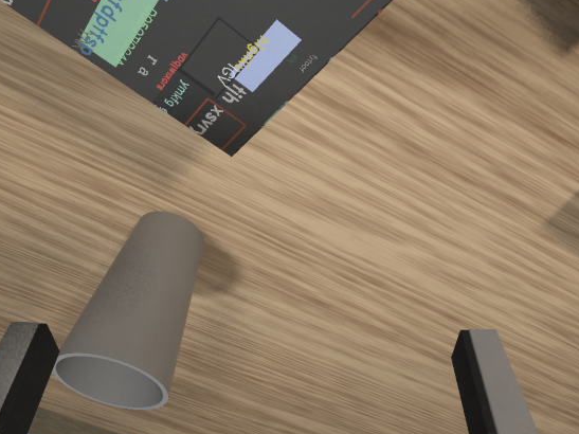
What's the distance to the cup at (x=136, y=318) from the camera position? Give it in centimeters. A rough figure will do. The z-distance from the camera to the cup at (x=136, y=318) is 30 cm.
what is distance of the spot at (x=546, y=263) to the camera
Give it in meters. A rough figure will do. The distance between the lens and the spot at (x=546, y=263) is 0.34 m.
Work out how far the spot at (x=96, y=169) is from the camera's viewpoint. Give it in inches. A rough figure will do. The z-distance from the camera to the spot at (x=96, y=169) is 14 in.
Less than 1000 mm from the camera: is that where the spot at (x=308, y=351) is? yep
